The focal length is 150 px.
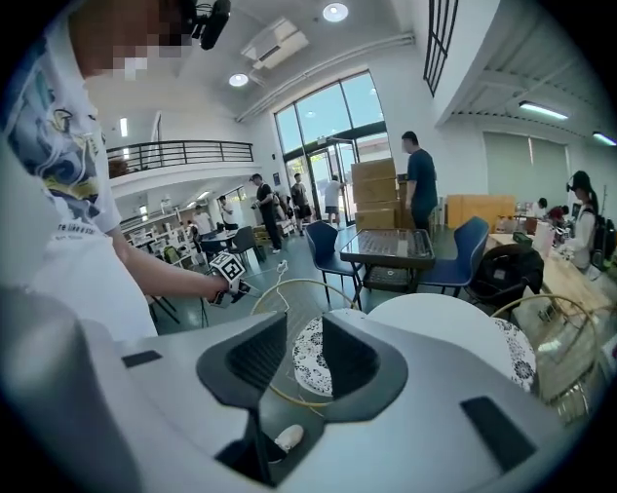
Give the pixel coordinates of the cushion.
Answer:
(306,356)

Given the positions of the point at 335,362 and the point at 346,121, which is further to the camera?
the point at 346,121

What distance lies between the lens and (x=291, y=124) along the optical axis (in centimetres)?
359.1

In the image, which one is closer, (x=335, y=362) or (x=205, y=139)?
(x=335, y=362)

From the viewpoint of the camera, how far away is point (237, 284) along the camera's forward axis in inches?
17.49

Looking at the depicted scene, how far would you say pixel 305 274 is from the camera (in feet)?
7.460

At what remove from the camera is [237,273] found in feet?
1.480

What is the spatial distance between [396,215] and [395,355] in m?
2.815

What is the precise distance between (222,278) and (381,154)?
13.383ft

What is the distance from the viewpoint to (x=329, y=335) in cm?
8.8

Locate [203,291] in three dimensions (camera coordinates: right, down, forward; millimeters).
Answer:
(-327, 140, 391)

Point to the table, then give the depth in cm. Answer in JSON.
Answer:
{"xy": [436, 325], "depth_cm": 38.9}

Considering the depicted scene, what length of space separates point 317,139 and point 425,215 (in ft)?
11.372

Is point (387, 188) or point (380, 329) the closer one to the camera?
point (380, 329)

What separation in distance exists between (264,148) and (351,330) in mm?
5030

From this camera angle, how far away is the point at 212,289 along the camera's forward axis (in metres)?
0.404

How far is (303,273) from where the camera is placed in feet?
7.606

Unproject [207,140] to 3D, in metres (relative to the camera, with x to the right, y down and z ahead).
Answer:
(-2.606, -2.729, 2.880)

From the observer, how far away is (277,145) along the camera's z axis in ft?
12.414
